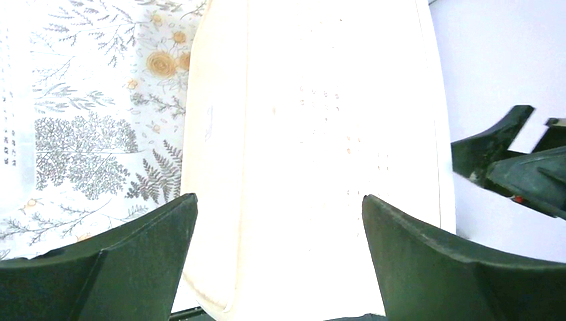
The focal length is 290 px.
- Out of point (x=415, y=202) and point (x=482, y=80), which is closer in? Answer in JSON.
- {"value": "point (x=415, y=202)"}
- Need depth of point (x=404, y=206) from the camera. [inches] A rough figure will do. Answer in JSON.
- {"value_in": 9}
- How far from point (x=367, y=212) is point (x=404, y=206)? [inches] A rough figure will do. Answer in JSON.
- {"value_in": 4}
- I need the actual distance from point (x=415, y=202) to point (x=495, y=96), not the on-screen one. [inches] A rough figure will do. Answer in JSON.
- {"value_in": 28}
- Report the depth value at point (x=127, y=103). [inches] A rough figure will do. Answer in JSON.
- {"value_in": 15}
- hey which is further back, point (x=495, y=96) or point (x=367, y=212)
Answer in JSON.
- {"value": "point (x=495, y=96)"}
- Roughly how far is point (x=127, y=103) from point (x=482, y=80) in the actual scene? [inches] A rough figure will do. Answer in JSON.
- {"value_in": 34}
